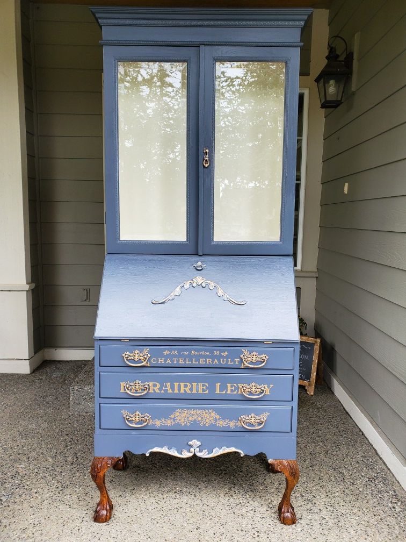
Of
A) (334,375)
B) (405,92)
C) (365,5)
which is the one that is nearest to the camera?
(405,92)

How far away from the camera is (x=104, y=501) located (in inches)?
64.2

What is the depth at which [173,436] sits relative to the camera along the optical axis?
1601 mm

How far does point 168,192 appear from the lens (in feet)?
5.50

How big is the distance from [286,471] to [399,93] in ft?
6.46

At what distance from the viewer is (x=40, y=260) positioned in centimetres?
331

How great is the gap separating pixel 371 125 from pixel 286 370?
5.46 ft

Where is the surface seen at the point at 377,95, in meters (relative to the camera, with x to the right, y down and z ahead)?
(1.05, -1.05, 2.22)

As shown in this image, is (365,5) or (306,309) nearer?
(365,5)

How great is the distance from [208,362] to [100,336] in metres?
0.46

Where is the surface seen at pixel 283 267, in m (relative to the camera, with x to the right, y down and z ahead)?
(0.36, -0.02, 1.65)

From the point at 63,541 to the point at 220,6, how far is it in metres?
3.62

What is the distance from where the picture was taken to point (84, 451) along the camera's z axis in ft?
6.94

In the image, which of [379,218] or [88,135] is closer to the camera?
[379,218]

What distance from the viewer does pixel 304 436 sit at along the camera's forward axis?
7.48 ft

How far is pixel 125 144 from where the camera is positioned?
1.64 meters

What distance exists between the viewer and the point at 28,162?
3086 mm

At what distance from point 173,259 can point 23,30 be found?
2.64 meters

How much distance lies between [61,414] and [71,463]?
1.81 feet

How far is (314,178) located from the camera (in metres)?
3.22

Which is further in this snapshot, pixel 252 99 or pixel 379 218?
pixel 379 218

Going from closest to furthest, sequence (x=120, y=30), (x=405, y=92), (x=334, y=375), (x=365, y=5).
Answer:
(x=120, y=30) → (x=405, y=92) → (x=365, y=5) → (x=334, y=375)

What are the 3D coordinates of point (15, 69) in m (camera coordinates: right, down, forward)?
(-1.45, -1.56, 2.87)
